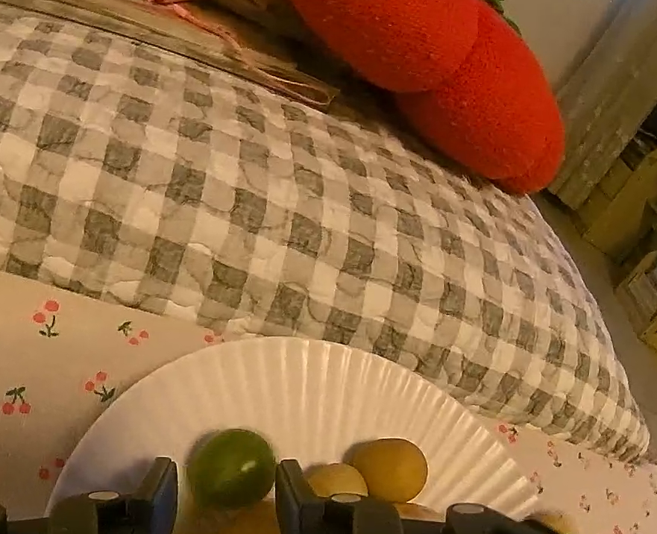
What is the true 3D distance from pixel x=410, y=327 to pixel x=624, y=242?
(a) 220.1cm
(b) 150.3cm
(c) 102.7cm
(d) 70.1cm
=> a
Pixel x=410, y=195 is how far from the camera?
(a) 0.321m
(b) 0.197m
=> a
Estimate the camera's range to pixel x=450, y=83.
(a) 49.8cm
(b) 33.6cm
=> b
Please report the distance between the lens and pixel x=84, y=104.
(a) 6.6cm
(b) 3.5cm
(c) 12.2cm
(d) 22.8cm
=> d
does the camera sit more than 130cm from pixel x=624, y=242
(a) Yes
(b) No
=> a
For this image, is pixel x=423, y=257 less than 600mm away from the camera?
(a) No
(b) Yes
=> b
